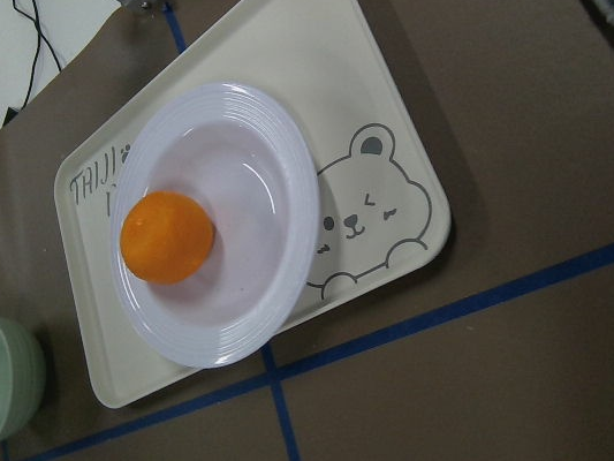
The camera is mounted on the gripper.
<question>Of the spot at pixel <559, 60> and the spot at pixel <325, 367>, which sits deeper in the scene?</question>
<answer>The spot at pixel <325, 367>.</answer>
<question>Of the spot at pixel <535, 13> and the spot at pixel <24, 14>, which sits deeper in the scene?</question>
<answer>The spot at pixel <24, 14>.</answer>
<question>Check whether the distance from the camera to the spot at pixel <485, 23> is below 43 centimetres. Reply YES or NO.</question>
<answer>YES.</answer>
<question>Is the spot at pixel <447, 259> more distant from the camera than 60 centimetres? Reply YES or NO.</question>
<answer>NO.</answer>
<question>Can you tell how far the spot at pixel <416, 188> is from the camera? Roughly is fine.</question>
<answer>Around 36 centimetres.</answer>
